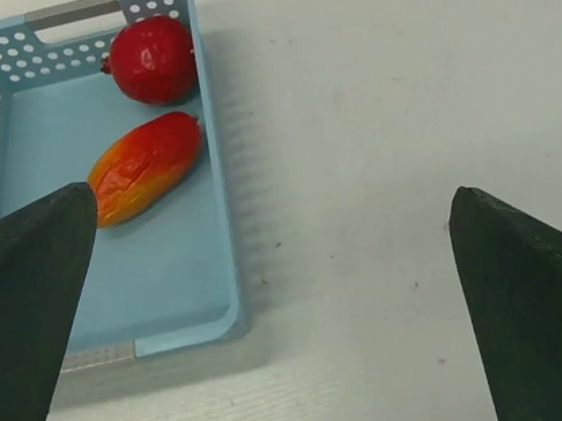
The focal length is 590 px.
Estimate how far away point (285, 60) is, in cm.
53.9
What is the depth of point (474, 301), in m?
0.132
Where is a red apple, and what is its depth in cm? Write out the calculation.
Pixel: (151, 58)
Edge pixels: (106, 60), (193, 60)
Size in pixels = 193 - 106 = 87 px
Actual size ≈ 7.4 cm
Distance from the camera = focal length · actual size / size in pixels = 590 · 7.4 / 87 = 50.2 cm
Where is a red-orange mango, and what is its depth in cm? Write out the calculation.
Pixel: (145, 167)
Edge pixels: (119, 138), (164, 193)
Size in pixels = √((164 - 119)² + (193 - 138)²) = 71 px
Actual size ≈ 5.6 cm
Distance from the camera = focal length · actual size / size in pixels = 590 · 5.6 / 71 = 46.5 cm
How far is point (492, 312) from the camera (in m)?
0.121
